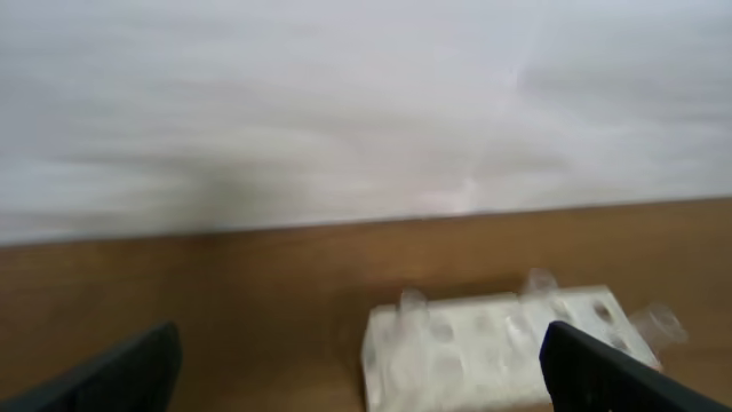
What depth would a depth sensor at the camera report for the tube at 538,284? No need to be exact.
37cm
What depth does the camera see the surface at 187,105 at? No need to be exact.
27cm
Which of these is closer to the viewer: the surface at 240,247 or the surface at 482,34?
The surface at 482,34
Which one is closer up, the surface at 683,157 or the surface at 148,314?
The surface at 148,314
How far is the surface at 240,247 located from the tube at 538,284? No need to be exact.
30cm
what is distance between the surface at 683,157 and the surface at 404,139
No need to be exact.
32cm
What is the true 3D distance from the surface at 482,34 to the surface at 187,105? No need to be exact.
21cm
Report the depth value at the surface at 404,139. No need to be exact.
32cm
